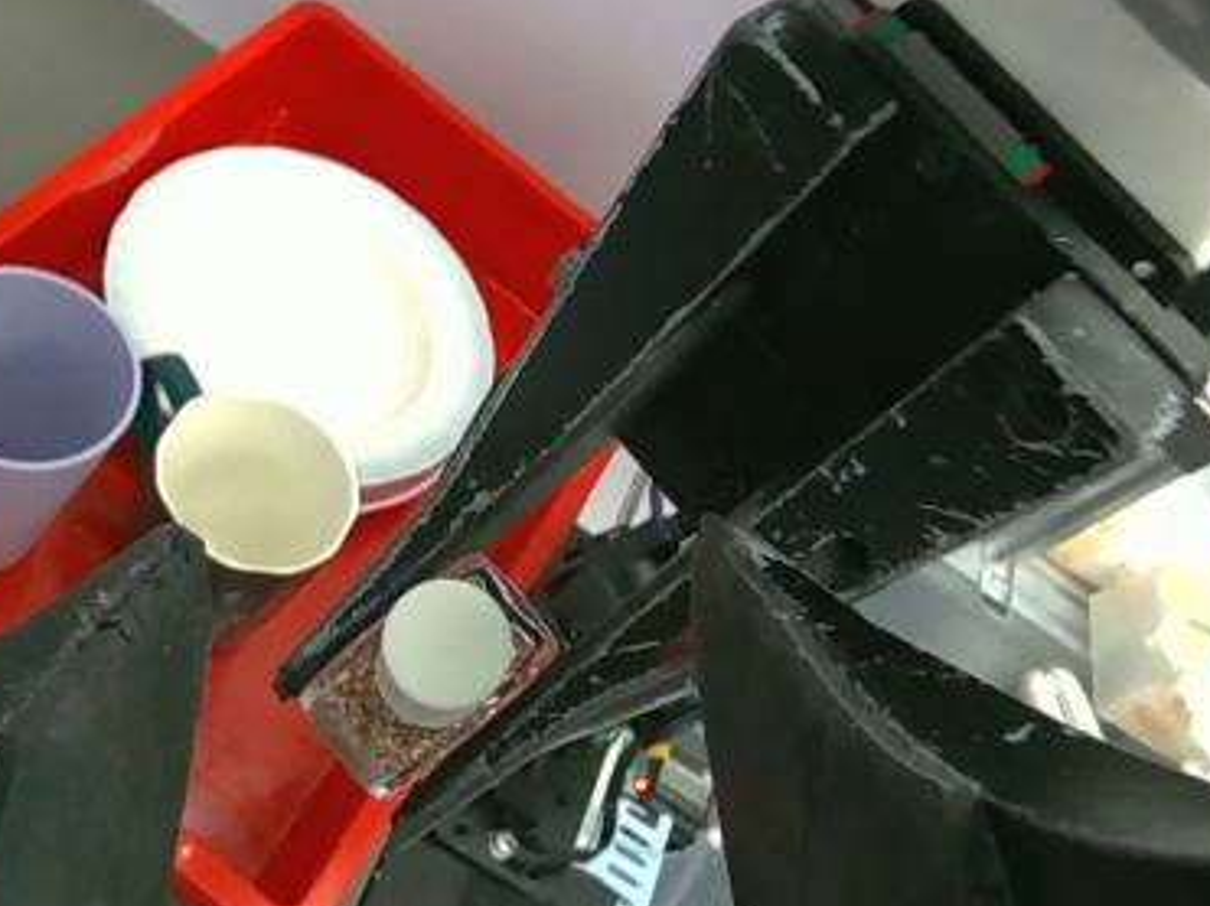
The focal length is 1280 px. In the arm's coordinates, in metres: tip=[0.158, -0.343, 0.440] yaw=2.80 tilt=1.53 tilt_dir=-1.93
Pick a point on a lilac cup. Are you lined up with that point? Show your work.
Lilac cup: at (17, 405)
Spot straight below the gripper: (377, 626)
Gap right in the picture ≈ -0.043 m
Gap up in the picture ≈ 0.240 m
Picture right, in the arm's axes = (cos(yaw), sin(yaw)) = (cos(2.80), sin(2.80)) = (-0.942, 0.335)
Picture up, in the arm's axes = (-sin(yaw), cos(yaw)) = (-0.335, -0.942)
Move = gap right × picture right + gap up × picture up = -0.043 × (-0.942, 0.335) + 0.240 × (-0.335, -0.942) = (-0.040, -0.240) m
Goal = tip + move = (0.158, -0.343) + (-0.040, -0.240) = (0.118, -0.583) m
Length of the move = √((-0.040)² + (-0.240)²) = 0.243 m
Lined up (within 0.02 m)? 0.243 ≥ 0.02, so no
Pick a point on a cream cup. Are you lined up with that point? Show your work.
Cream cup: at (249, 487)
Spot straight below the gripper: (377, 626)
Gap right in the picture ≈ 0.051 m (measured in the arm's xy plane; from this camera angle, the point appears left of the landing spot)
Gap up in the picture ≈ 0.205 m
Picture right, in the arm's axes = (cos(yaw), sin(yaw)) = (cos(2.80), sin(2.80)) = (-0.942, 0.335)
Picture up, in the arm's axes = (-sin(yaw), cos(yaw)) = (-0.335, -0.942)
Move = gap right × picture right + gap up × picture up = 0.051 × (-0.942, 0.335) + 0.205 × (-0.335, -0.942) = (-0.117, -0.176) m
Goal = tip + move = (0.158, -0.343) + (-0.117, -0.176) = (0.041, -0.519) m
Length of the move = √((-0.117)² + (-0.176)²) = 0.211 m
Lined up (within 0.02 m)? 0.211 ≥ 0.02, so no
